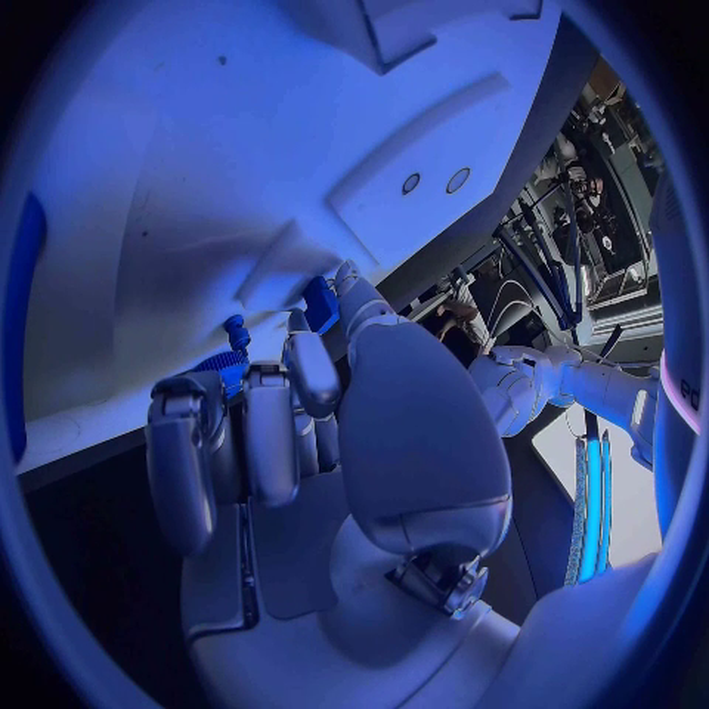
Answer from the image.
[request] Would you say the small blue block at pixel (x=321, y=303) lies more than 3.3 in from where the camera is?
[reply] Yes.
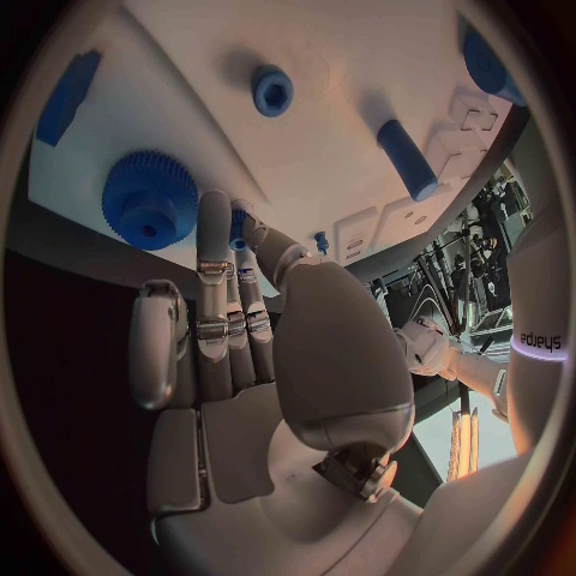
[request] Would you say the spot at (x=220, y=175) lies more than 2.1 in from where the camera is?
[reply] Yes.
